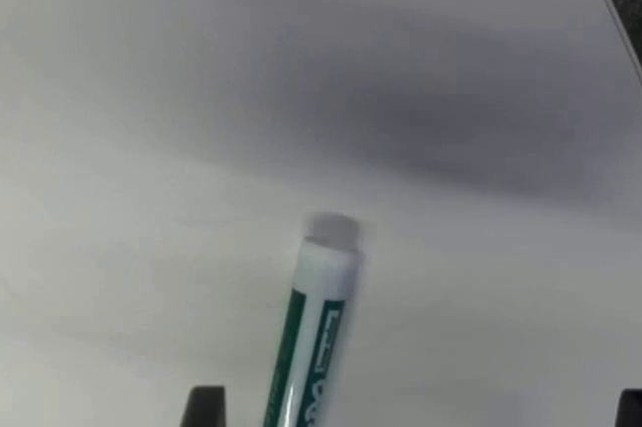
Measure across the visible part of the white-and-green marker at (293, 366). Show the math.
Actual span ≈ 1.8 cm
Endpoints: (275, 363), (329, 374)
Span in the image = sqrt((329 - 275)^2 + (374 - 363)^2) = 55 px
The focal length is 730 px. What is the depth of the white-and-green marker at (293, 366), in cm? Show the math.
Distance from the camera = focal length * actual span / span in the image = 730 * 1.8 / 55 = 23.9 cm
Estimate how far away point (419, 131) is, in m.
0.239
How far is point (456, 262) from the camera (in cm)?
25.4
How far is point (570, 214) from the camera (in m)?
0.252
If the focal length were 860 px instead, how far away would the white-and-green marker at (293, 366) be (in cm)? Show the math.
Distance from the camera = focal length * actual span / span in the image = 860 * 1.8 / 55 = 28.1 cm
